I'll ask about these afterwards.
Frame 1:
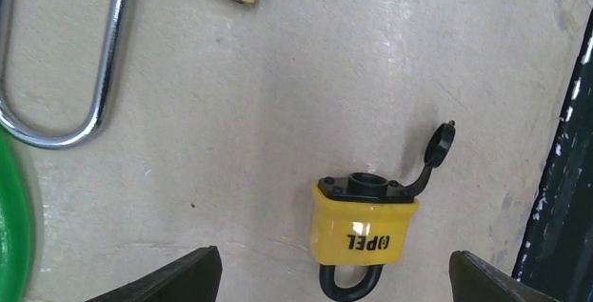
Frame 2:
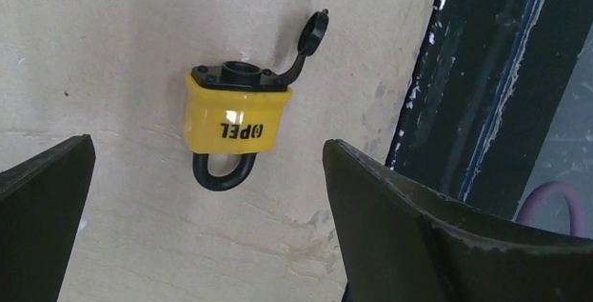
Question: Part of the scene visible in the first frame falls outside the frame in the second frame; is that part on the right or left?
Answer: left

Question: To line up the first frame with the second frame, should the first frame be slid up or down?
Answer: up

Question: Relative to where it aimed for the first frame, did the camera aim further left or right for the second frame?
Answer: right

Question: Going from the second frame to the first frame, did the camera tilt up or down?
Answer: up

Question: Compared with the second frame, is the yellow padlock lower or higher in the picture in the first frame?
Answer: lower

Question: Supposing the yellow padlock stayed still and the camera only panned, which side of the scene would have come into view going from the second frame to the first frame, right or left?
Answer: left

